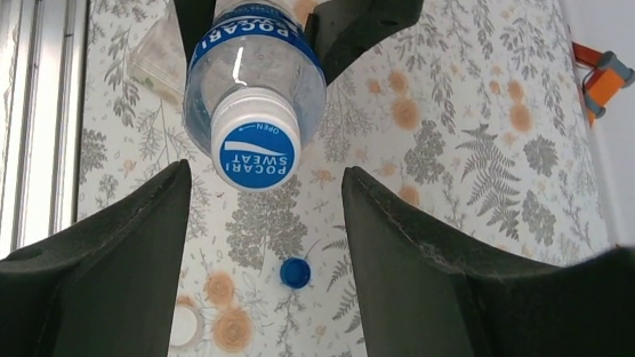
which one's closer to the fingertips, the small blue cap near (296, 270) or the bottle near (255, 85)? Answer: the bottle
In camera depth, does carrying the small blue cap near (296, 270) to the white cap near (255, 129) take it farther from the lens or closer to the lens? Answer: closer
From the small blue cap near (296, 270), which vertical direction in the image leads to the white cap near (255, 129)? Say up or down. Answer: up
